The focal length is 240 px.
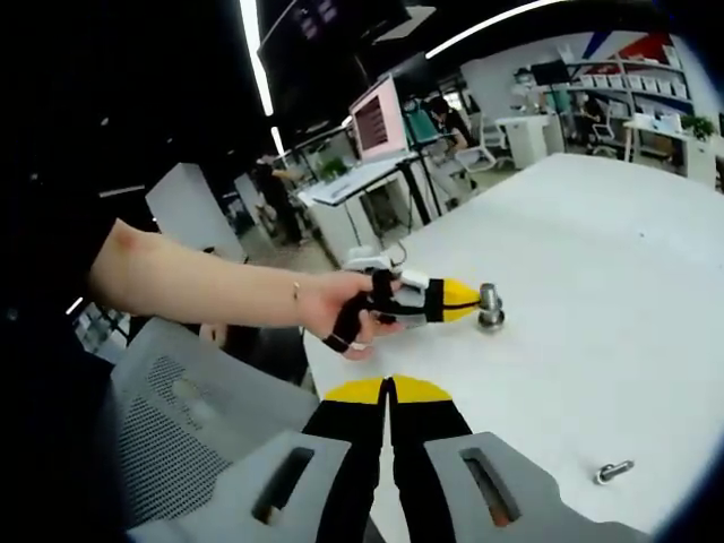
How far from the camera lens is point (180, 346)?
183mm

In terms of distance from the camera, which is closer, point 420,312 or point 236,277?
point 236,277

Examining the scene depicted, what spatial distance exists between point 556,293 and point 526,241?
152 millimetres

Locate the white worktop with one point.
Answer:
(611, 260)

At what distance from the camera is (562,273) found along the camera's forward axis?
11.41 inches

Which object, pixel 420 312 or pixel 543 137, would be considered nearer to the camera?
pixel 420 312

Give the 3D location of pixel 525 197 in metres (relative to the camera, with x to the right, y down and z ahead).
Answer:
(0.391, -0.198, 0.536)

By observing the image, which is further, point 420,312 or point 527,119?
point 527,119

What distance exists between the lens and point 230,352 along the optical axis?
0.655m

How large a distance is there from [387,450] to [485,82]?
611.9 cm

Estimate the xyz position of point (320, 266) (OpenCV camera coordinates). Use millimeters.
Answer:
(-678, -52, 2698)

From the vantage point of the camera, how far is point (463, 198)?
7.359 feet

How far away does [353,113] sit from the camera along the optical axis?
2.511 ft

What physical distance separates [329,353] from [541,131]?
3.856 metres

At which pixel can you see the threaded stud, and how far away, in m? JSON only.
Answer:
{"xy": [491, 306], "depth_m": 0.258}

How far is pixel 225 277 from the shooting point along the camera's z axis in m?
0.216

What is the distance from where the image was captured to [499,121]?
271.2 cm

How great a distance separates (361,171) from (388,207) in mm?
1713

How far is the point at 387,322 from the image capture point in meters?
0.287
